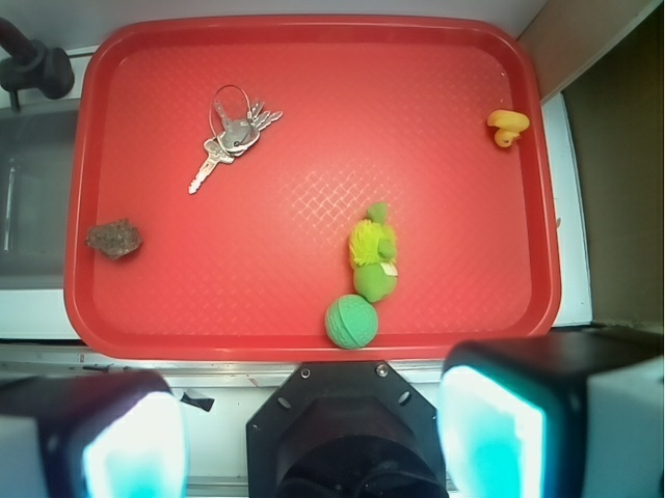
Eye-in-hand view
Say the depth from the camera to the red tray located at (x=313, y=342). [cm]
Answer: About 26.3 cm from the camera.
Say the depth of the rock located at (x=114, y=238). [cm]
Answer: About 26.5 cm from the camera.
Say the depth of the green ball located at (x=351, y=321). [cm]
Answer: About 24.5 cm from the camera.
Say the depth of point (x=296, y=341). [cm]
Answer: About 26.5 cm from the camera.
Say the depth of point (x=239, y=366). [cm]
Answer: About 26.7 cm from the camera.
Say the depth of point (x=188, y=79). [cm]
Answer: About 29.4 cm from the camera.
